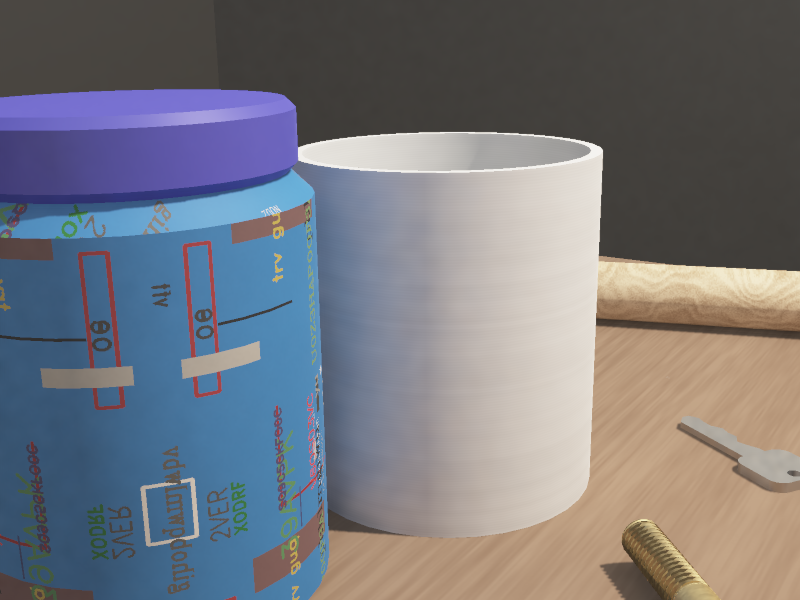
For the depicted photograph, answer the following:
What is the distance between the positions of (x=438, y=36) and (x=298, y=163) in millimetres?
2793

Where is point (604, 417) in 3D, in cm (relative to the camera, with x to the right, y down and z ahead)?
(6.8, 3.9, 32.2)

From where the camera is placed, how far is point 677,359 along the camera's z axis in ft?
1.23

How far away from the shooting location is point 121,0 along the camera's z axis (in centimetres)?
59.9

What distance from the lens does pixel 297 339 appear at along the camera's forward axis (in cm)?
19.7

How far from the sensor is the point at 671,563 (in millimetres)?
213

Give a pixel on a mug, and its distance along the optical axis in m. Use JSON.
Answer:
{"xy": [456, 326], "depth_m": 0.233}

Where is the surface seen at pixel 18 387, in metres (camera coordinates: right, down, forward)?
(-0.069, 0.016, 0.176)

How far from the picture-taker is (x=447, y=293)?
0.757 ft

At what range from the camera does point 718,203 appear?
280.5 cm

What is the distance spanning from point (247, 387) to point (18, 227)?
0.165 ft

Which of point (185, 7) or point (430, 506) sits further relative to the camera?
point (185, 7)

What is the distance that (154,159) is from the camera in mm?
169

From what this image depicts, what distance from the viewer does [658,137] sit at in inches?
110.57

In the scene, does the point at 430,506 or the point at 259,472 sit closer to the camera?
the point at 259,472

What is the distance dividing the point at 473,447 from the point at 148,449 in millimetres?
91

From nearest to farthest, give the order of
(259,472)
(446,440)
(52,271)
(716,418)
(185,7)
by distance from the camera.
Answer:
(52,271)
(259,472)
(446,440)
(716,418)
(185,7)

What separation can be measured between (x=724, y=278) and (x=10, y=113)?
0.31 meters

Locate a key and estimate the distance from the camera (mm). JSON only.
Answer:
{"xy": [751, 459], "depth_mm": 283}
